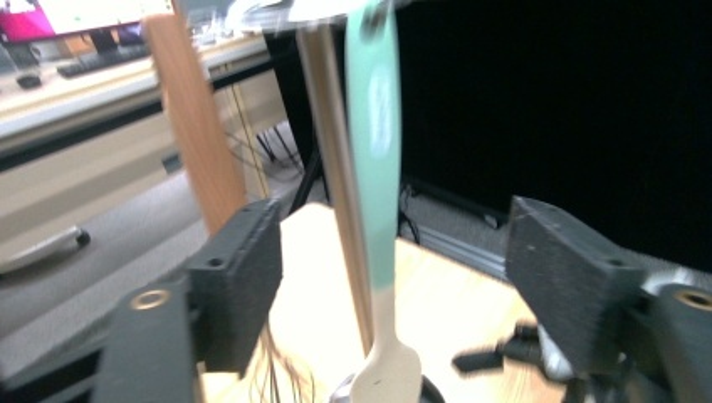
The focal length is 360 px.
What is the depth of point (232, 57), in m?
1.415
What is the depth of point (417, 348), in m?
0.438
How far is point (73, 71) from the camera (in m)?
1.237
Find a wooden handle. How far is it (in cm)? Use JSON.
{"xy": [215, 178], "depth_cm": 14.1}
